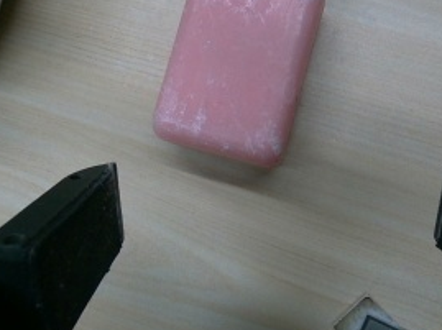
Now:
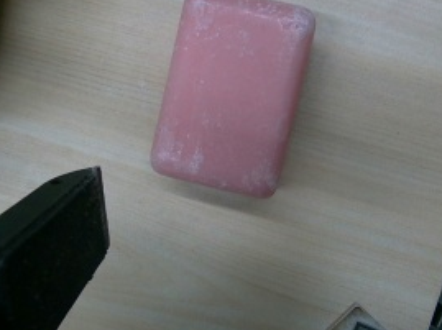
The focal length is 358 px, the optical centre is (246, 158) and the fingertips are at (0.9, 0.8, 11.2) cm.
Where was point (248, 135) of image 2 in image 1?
[254, 95]
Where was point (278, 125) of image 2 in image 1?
[285, 86]
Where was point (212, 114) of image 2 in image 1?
[217, 74]
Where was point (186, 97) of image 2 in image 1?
[192, 57]
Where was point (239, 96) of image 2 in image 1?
[246, 56]
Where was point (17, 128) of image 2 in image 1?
[24, 100]
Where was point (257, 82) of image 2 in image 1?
[264, 43]
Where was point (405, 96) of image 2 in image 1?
[418, 72]
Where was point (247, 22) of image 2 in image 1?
out of view
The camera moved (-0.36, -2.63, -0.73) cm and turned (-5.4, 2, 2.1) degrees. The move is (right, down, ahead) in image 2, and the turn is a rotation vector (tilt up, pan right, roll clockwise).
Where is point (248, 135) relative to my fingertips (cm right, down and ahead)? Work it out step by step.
Match in image 1: (254, 95)
Lens distortion: small
Corrected for the turn = (254, 95) rotated by (5.4, -2, -2.1) degrees = (239, 60)
Parallax in y = 60 − 135 = -75 px
Pixels from centre = 60 − 158 = -98 px
Depth = (focal length × move down − pixels from centre × move ahead) / parallax = (358 × (-2.63) − (-98) × (-0.73)) / (-75) = (-941.54 − 71.54) / (-75) = -1013.08 / (-75) = 13.5 cm
Right of the camera = (x − centre x) × depth / focal length = (248 − 246) × 13.5 / 358 = 0.1 cm
Down from the camera = (y − centre y) × depth / focal length = (135 − 158) × 13.5 / 358 = -0.9 cm
Offset = (right, down, depth) − fingertips = (0.1, -0.9, 13.5) − (0.9, 0.8, 11.2) = (-0.8, -1.7, 2.3) cm
If I closed now, would that point be between the fingertips? no
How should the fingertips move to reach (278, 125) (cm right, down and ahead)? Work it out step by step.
Match in image 1: (285, 86)
Lens distortion: small
Corrected for the turn = (285, 86) rotated by (5.4, -2, -2.1) degrees = (270, 49)
Parallax in y = 49 − 125 = -76 px
Pixels from centre = 49 − 158 = -109 px
Depth = (focal length × move down − pixels from centre × move ahead) / parallax = (358 × (-2.63) − (-109) × (-0.73)) / (-76) = (-941.54 − 79.57) / (-76) = -1021.11 / (-76) = 13.4 cm
Right of the camera = (x − centre x) × depth / focal length = (278 − 246) × 13.4 / 358 = 1.2 cm
Down from the camera = (y − centre y) × depth / focal length = (125 − 158) × 13.4 / 358 = -1.2 cm
Offset = (right, down, depth) − fingertips = (1.2, -1.2, 13.4) − (0.9, 0.8, 11.2) = (0.3, -2.0, 2.2) cm
If I closed now, would that point be between the fingertips? no
